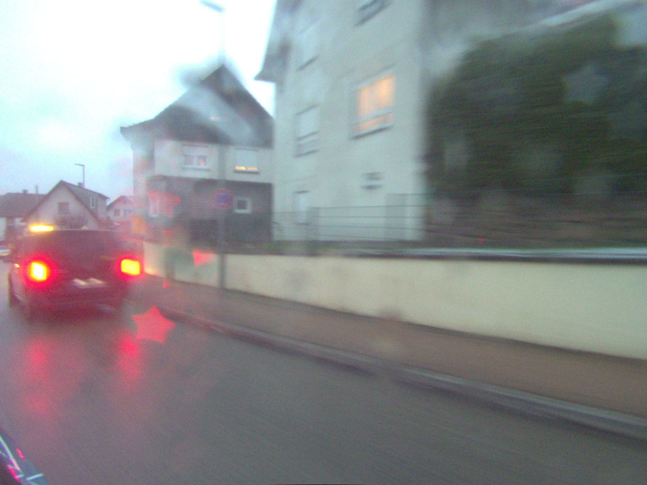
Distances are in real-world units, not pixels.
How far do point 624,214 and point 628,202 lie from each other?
185mm

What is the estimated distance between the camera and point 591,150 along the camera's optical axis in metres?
6.45

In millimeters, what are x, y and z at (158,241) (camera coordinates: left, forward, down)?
(6702, 16322, -46)

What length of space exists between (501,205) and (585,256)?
271cm

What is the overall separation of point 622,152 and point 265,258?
24.9 ft

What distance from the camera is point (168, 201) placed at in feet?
53.3

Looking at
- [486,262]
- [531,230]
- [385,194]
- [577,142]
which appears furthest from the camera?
[385,194]

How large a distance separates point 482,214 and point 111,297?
741 centimetres

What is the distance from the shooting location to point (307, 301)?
9.01 metres

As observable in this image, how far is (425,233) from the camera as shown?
9051 millimetres

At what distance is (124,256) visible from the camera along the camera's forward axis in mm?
7854

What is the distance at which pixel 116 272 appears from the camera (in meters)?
7.68

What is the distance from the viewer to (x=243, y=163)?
25155 millimetres

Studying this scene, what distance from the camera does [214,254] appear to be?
13511 millimetres

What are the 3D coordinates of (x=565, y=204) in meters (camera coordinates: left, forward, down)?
(-4.21, 7.02, -0.64)

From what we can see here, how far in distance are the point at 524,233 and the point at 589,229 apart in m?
1.05

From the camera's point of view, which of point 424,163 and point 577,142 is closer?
point 577,142

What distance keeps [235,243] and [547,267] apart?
11.1 meters

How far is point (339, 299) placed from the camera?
26.7 ft

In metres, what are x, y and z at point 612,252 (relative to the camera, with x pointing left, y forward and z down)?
(-3.76, 5.27, 0.13)

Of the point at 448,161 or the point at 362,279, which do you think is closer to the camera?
the point at 362,279

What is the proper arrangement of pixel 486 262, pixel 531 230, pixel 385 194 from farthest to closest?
pixel 385 194
pixel 531 230
pixel 486 262
